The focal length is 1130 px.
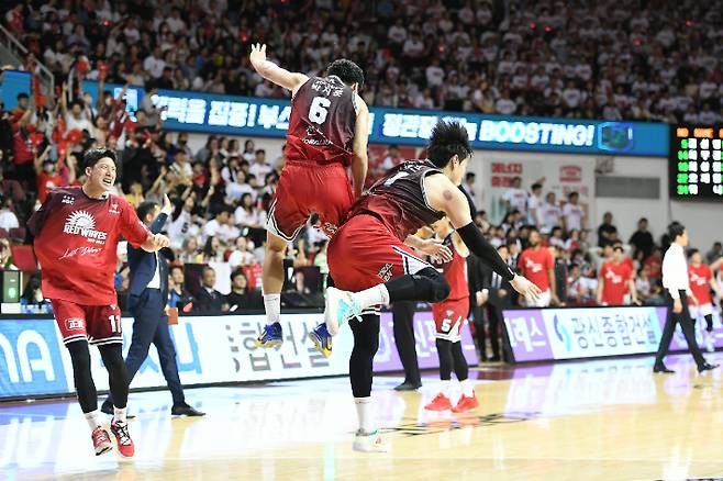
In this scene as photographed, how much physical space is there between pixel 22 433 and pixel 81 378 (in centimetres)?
219

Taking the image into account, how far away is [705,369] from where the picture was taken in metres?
17.4

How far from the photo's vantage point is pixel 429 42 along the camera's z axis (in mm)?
29828

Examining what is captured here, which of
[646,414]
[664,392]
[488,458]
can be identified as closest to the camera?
[488,458]

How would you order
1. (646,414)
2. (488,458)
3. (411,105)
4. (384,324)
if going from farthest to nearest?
(411,105) → (384,324) → (646,414) → (488,458)

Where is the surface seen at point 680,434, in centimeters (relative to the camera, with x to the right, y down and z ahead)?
(274, 166, 971)

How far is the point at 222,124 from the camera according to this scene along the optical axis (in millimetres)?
24953

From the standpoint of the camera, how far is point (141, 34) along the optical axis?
24438 mm

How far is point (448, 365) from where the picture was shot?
1219 centimetres

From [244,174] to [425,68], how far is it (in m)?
8.81

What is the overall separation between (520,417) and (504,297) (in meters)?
9.53

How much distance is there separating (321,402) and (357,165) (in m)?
5.11

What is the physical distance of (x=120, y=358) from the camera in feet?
28.2

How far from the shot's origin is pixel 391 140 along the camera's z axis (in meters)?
27.4

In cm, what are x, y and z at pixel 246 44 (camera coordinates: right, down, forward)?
(-266, -454, 2619)

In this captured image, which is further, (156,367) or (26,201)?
(26,201)

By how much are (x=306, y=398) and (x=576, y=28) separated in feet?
71.3

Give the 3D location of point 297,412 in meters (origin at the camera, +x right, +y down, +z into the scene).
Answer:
(-0.67, 1.80, 11.82)

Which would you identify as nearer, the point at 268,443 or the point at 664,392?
the point at 268,443

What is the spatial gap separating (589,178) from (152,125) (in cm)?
1381

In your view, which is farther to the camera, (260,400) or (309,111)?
(260,400)

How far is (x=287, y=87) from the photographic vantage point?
8602 millimetres

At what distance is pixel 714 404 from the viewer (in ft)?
40.6
